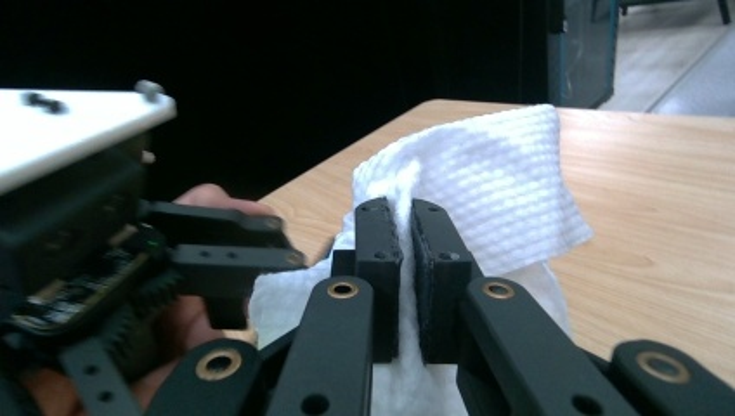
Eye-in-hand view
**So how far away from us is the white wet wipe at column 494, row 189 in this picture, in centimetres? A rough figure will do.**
10

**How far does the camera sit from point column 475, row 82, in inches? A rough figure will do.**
56

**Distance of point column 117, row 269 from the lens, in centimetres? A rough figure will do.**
12

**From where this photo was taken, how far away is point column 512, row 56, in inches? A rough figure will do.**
51

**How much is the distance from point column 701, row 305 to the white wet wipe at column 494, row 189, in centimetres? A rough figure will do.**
22

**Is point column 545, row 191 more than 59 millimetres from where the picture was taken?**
yes

